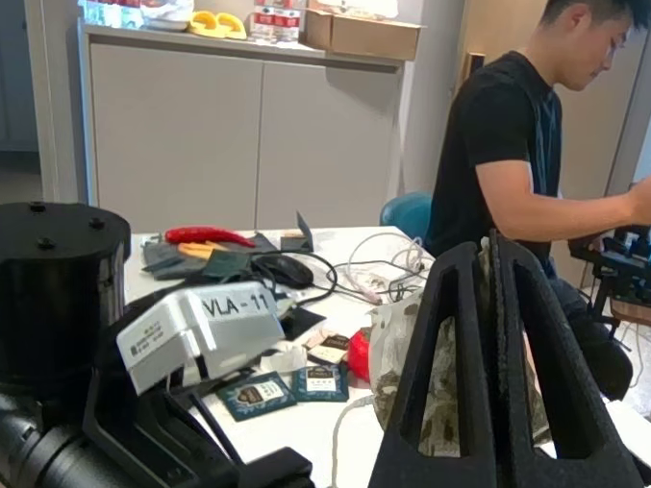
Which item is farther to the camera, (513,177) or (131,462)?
(513,177)

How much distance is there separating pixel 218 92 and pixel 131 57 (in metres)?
0.282

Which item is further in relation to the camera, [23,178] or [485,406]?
[23,178]

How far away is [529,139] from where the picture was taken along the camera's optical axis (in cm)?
112.9

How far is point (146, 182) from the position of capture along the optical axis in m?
2.248

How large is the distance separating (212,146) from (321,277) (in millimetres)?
1242

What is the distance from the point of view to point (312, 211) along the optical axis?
2.484 metres

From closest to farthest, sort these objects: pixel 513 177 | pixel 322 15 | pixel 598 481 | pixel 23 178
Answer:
pixel 598 481 < pixel 513 177 < pixel 322 15 < pixel 23 178

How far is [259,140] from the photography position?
2.323 meters

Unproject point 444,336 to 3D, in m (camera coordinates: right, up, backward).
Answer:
(0.022, -0.017, -0.112)

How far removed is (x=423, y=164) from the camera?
2.734 metres

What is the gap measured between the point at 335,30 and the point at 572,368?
228.2cm

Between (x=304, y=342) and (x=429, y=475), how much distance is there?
0.874 m

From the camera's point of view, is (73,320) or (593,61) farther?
(593,61)

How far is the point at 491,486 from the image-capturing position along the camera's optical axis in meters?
0.071

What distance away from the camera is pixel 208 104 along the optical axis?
87.61 inches

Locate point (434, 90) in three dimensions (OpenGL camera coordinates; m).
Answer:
(0.466, 0.650, -2.627)

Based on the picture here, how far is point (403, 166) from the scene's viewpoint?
2.663 meters

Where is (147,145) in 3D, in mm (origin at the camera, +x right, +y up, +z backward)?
(-579, 323, -2207)

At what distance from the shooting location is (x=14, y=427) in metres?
0.254

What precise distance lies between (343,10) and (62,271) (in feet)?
7.570

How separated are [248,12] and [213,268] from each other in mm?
1490

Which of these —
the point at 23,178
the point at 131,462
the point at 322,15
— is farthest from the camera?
the point at 23,178
